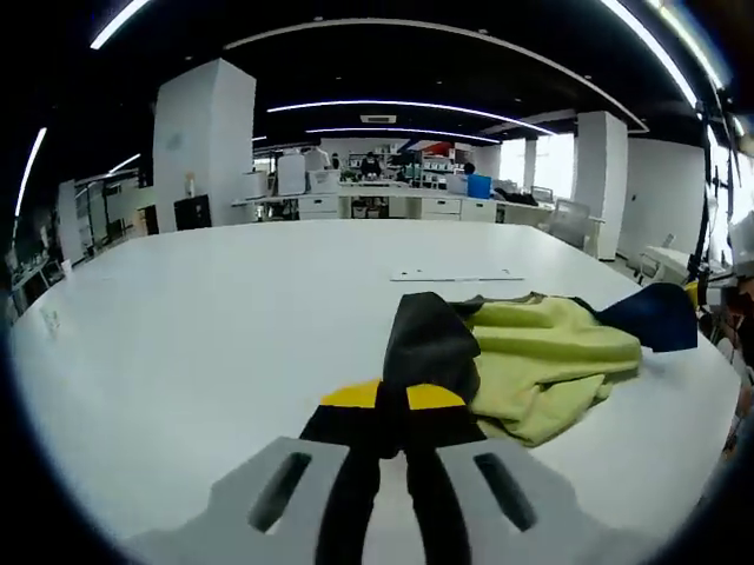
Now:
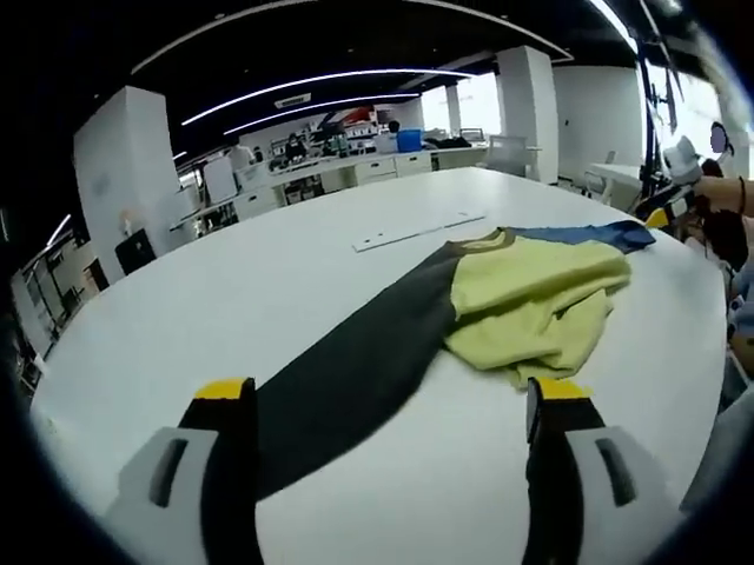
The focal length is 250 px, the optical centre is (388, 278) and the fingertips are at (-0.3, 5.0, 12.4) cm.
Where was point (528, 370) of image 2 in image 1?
[486, 426]
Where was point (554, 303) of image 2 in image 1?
[545, 374]
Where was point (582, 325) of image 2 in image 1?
[562, 404]
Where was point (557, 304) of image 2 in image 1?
[546, 376]
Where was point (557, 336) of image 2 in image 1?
[527, 405]
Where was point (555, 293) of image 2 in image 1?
[553, 366]
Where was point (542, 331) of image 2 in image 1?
[515, 396]
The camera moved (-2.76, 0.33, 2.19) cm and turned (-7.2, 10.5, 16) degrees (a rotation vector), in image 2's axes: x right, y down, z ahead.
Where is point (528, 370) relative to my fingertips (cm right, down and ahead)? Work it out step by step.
Match in image 1: (486, 426)
Lens distortion: too large to triangulate
Depth ≈ 17.7 cm
Right of the camera ≈ 11.9 cm
Down from the camera ≈ 7.9 cm
Offset = (right, down, depth) − fingertips = (11.9, 7.9, 17.7) − (-0.3, 5.0, 12.4) = (12.2, 2.9, 5.3) cm
Is that point where the fingertips would close? no
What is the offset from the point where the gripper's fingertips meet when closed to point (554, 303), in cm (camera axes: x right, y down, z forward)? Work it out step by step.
Match in image 1: (545, 374)
Lens distortion: too large to triangulate
Depth ≈ 23.3 cm
Right of the camera ≈ 18.6 cm
Down from the camera ≈ 2.8 cm
Offset = (right, down, depth) − fingertips = (18.6, 2.8, 23.3) − (-0.3, 5.0, 12.4) = (18.9, -2.2, 10.9) cm
Is that point where the fingertips would close? no
